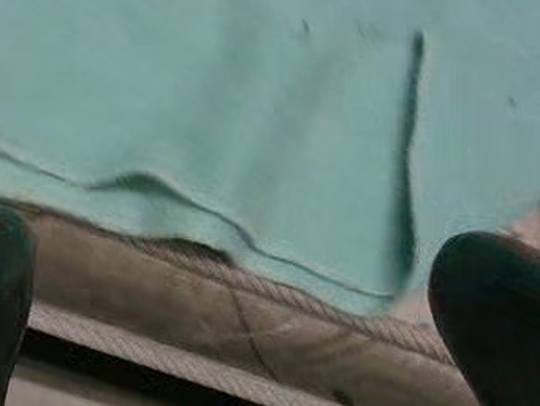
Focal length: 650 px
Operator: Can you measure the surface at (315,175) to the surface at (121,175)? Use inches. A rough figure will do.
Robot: 3 inches
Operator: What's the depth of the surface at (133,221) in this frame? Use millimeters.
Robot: 226 millimeters
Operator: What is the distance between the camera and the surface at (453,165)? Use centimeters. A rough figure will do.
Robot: 29 centimeters
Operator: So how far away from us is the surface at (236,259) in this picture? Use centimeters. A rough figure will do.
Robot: 24 centimeters
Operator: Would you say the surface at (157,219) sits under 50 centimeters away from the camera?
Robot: yes
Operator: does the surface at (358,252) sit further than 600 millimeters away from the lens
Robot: no
